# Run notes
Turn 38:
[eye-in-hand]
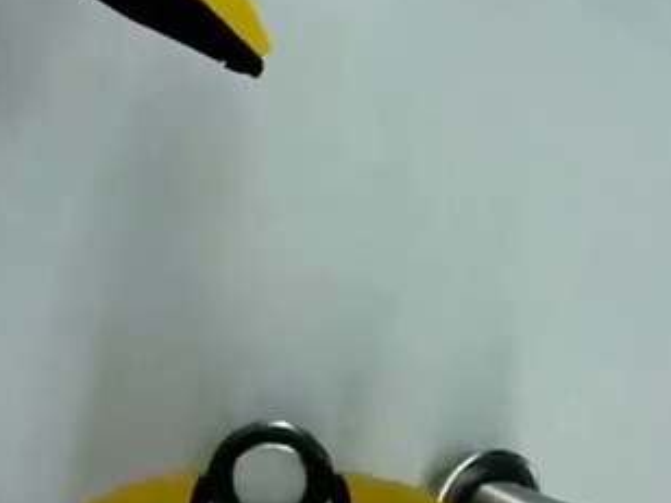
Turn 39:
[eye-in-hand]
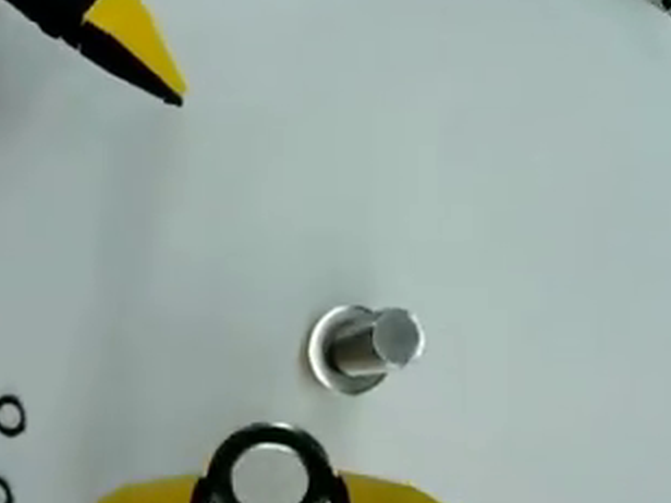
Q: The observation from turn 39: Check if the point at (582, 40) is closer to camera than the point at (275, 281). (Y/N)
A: N
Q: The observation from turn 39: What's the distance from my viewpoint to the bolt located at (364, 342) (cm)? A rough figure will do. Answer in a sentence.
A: I'd estimate 14 cm.
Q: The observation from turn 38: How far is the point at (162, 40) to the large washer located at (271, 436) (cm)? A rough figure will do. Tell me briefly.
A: Looks like 14 cm.
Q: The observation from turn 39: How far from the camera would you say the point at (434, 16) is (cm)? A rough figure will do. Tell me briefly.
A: Estimated at 27 cm.
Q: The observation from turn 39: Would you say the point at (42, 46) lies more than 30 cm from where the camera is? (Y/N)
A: N
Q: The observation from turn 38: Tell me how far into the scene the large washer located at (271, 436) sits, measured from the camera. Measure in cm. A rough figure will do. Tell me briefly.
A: Somewhere near 12 cm.
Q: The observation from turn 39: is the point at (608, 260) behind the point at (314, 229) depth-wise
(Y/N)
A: Y
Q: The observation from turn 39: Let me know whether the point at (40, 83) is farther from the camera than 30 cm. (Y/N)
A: N
